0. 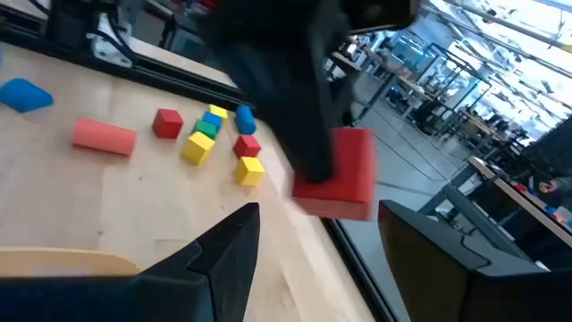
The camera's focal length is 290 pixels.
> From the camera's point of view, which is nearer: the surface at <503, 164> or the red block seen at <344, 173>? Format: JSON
{"answer": "red block seen at <344, 173>"}
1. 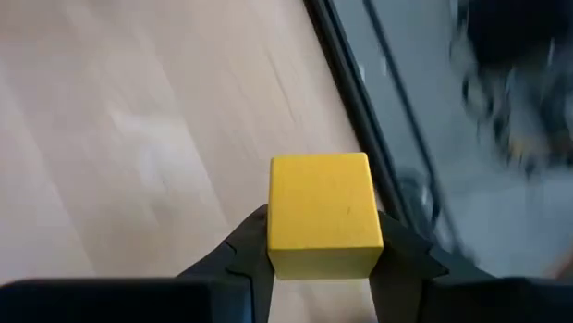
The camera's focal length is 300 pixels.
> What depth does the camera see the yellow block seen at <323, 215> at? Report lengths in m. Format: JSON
{"answer_m": 0.08}
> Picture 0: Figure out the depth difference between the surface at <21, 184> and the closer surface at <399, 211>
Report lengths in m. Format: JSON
{"answer_m": 0.16}
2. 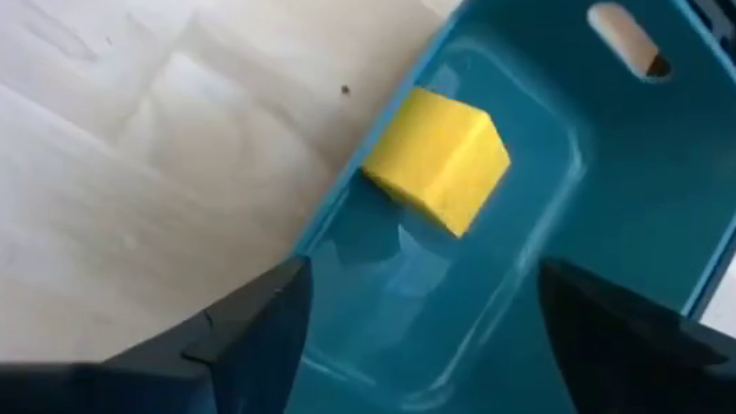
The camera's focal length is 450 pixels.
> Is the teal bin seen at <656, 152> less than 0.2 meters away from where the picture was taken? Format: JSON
{"answer": true}
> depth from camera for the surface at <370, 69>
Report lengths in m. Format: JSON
{"answer_m": 0.15}
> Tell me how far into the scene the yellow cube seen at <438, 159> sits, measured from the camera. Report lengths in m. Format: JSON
{"answer_m": 0.13}
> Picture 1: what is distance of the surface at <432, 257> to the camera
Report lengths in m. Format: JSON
{"answer_m": 0.07}
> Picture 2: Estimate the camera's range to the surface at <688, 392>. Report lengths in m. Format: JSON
{"answer_m": 0.06}
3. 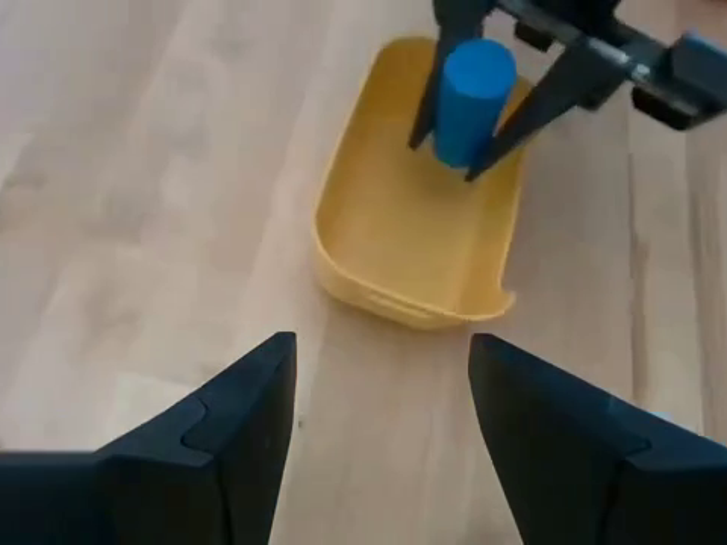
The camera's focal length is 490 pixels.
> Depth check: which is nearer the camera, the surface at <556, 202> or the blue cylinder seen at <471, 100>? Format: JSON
{"answer": "blue cylinder seen at <471, 100>"}
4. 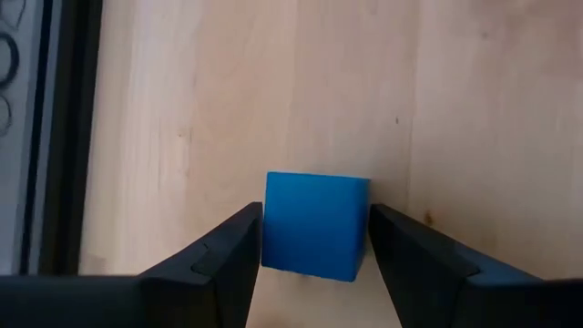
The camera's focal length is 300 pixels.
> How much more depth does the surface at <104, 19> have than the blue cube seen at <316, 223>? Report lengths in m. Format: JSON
{"answer_m": 0.06}
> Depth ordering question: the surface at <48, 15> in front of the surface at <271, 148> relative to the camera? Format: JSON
{"answer": false}
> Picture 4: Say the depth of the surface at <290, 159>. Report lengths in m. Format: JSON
{"answer_m": 0.11}
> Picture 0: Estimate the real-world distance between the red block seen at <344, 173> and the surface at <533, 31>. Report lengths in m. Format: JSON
{"answer_m": 5.56}
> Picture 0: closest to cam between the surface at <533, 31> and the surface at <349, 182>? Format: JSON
{"answer": "surface at <349, 182>"}
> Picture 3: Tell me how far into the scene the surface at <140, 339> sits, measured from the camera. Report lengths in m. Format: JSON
{"answer_m": 0.24}
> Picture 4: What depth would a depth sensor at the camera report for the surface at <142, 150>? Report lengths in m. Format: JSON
{"answer_m": 0.14}
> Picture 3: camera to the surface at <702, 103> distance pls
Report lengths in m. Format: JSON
{"answer_m": 0.21}
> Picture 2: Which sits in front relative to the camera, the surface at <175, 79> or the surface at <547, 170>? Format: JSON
{"answer": "surface at <175, 79>"}
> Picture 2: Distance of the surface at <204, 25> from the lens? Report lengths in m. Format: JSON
{"answer_m": 0.13}
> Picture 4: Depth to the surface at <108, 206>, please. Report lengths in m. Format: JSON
{"answer_m": 0.14}
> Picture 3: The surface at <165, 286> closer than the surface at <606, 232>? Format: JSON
{"answer": true}
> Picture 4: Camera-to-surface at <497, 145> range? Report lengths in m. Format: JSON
{"answer_m": 0.09}
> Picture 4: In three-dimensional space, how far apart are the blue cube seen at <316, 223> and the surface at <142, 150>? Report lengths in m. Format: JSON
{"answer_m": 0.09}
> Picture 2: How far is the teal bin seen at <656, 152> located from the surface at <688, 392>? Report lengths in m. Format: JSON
{"answer_m": 0.12}
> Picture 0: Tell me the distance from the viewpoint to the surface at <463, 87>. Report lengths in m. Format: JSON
{"answer_m": 4.69}
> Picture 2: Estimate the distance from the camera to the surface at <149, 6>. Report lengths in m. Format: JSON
{"answer_m": 0.13}
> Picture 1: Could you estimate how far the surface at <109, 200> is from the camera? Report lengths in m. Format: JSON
{"answer_m": 0.21}
